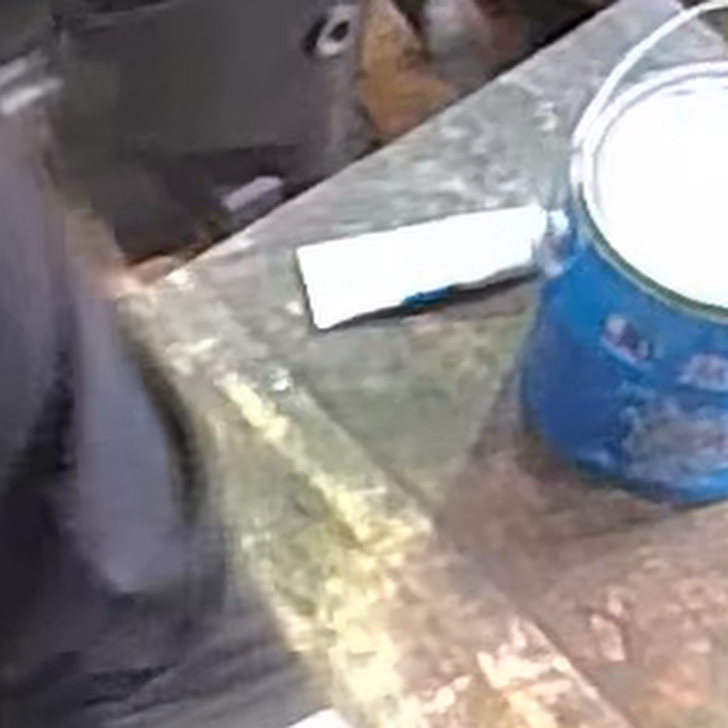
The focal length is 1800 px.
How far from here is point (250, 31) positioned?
1340mm

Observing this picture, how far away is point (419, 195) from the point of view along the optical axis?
3.452 feet

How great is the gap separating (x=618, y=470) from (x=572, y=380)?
5.6 centimetres

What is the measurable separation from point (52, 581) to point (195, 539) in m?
0.03

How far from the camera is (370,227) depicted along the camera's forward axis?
1.03 metres

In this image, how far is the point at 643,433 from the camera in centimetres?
91.2

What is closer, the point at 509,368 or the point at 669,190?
the point at 669,190

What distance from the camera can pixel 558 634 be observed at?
2.969 feet

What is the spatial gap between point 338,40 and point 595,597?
593 millimetres

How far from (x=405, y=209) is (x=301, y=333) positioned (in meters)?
0.10

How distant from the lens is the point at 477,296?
1.01m

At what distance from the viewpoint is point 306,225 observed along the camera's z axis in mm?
1033

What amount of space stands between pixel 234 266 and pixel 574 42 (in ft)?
0.85

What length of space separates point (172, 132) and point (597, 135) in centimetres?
59.8

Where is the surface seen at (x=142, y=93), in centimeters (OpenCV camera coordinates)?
(-16.8, -20.3, 136.5)

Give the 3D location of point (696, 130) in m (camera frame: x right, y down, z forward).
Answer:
(0.155, -0.109, 0.881)

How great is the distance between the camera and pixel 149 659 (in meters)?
0.35

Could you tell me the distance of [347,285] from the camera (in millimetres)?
1008

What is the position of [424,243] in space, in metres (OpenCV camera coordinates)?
(0.033, -0.066, 1.021)
